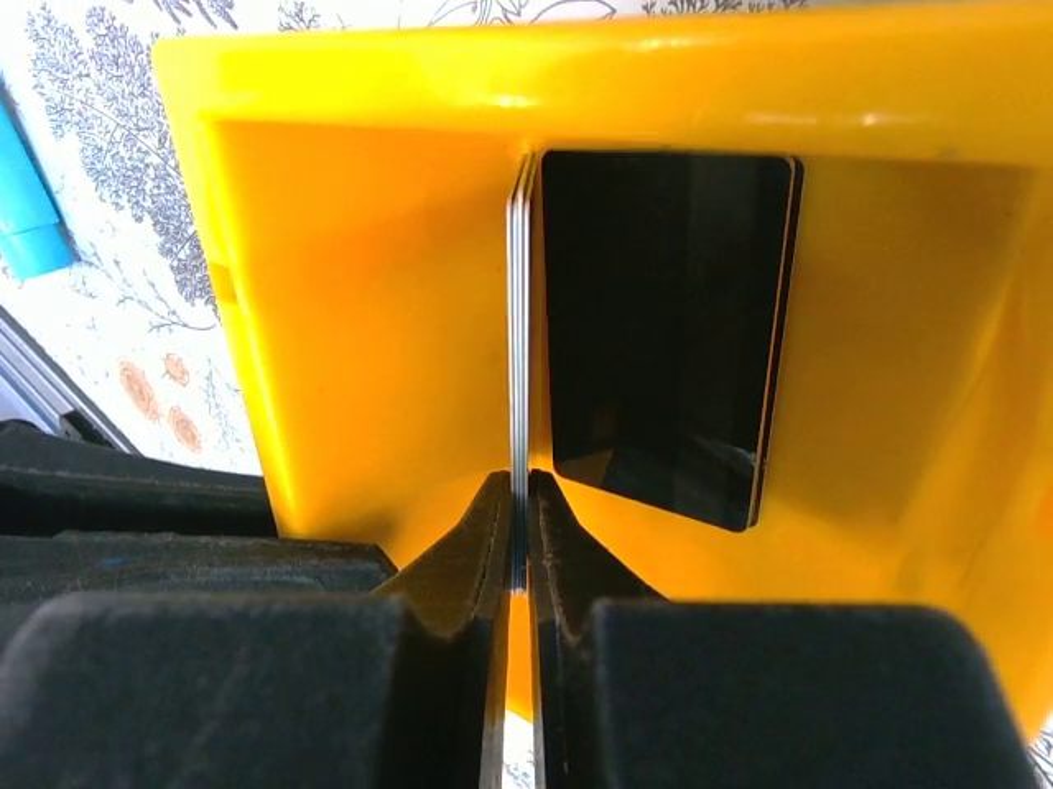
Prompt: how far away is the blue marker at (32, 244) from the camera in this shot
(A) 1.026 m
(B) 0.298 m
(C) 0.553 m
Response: (B) 0.298 m

